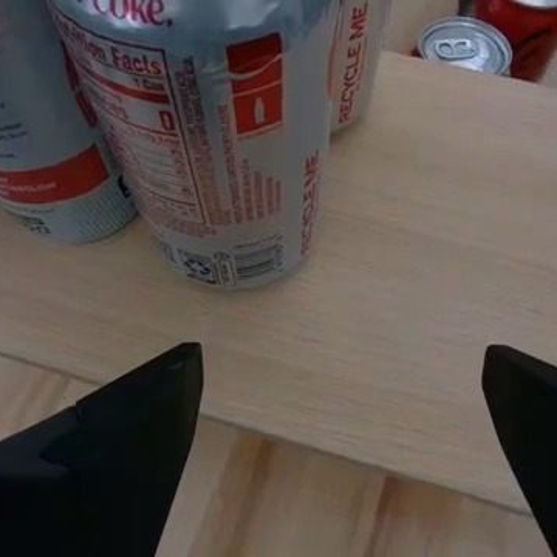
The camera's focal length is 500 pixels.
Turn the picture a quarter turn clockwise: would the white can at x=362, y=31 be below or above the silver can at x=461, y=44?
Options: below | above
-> above
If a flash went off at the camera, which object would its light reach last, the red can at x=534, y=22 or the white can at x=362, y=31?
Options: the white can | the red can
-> the red can
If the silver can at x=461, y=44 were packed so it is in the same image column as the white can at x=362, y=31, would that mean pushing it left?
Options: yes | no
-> yes
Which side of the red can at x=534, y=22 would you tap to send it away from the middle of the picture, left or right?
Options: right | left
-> left
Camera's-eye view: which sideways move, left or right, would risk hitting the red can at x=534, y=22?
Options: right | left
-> right
